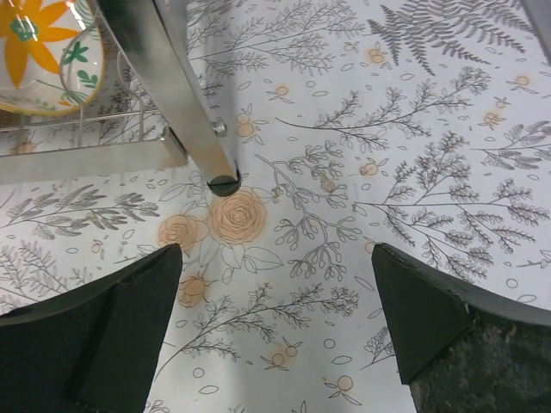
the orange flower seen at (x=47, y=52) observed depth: 223 millimeters
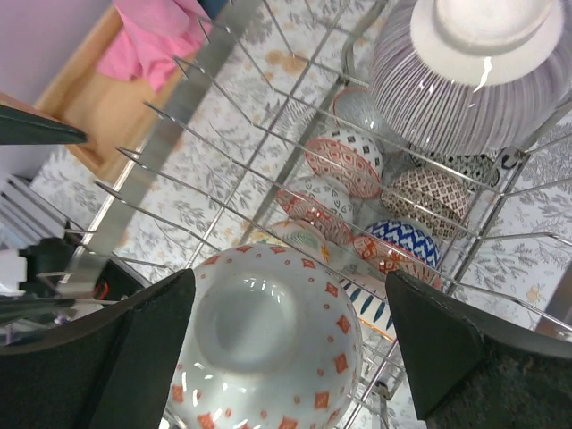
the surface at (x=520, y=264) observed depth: 489 millimeters
